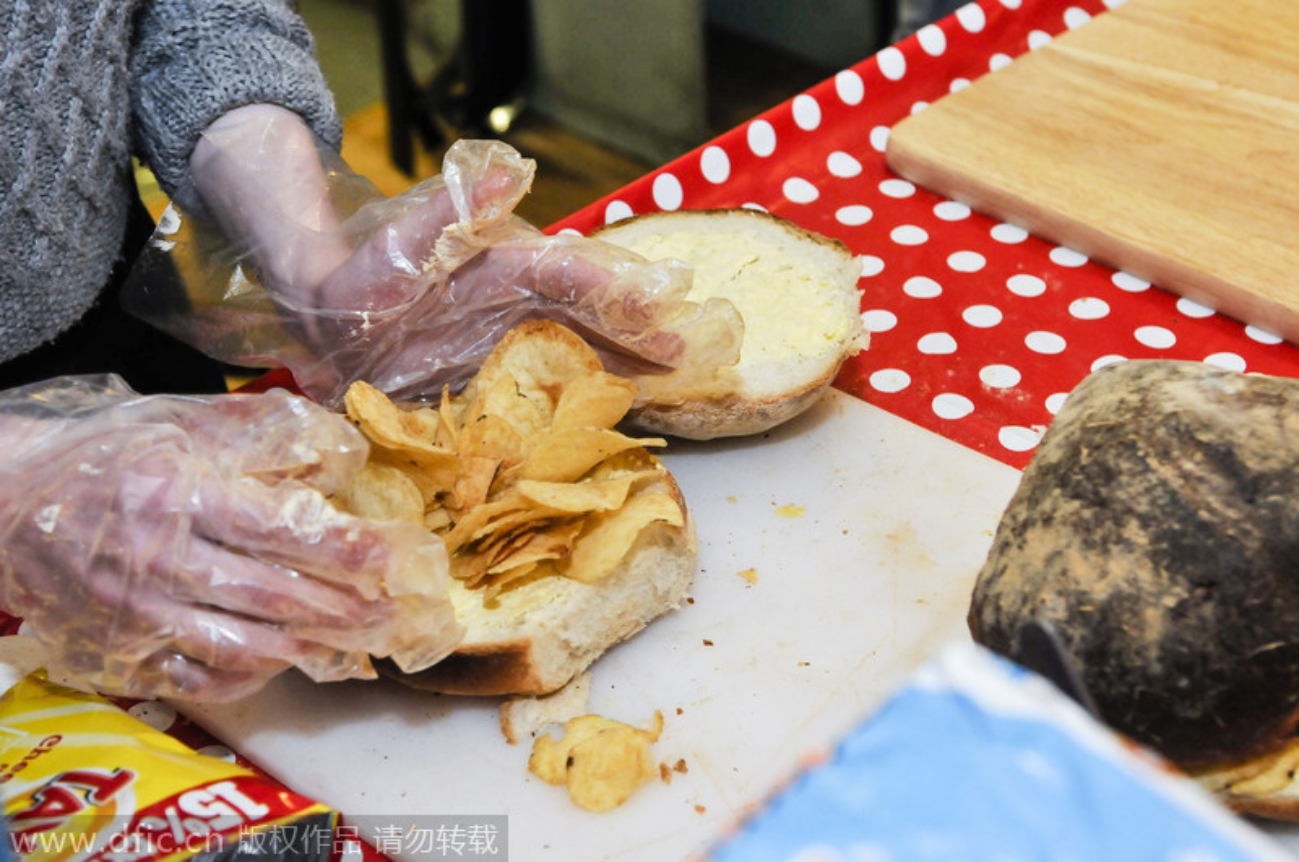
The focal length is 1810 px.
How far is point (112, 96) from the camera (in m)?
0.73
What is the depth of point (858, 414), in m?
0.76
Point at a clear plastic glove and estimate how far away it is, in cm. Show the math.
Position in the image: (395, 271)
Edges: (156, 232), (741, 325)
Apparent span = √((741 − 156)² + (325 − 232)²) = 592 px
True span ≈ 23.8 cm
Distance = focal length × true span / apparent span = 1810 × 23.8 / 592 = 72.8 cm
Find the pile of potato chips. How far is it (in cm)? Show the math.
Position in the image: (517, 465)
Edges: (371, 455), (663, 474)
Apparent span = √((663 − 371)² + (474 − 455)²) = 293 px
True span ≈ 10.6 cm
Distance = focal length × true span / apparent span = 1810 × 10.6 / 293 = 65.5 cm
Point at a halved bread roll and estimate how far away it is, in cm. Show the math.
Position in the image: (562, 617)
Edges: (409, 685), (695, 546)
Apparent span = √((695 − 409)² + (685 − 546)²) = 318 px
True span ≈ 11.3 cm
Distance = focal length × true span / apparent span = 1810 × 11.3 / 318 = 64.3 cm
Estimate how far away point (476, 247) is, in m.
0.71
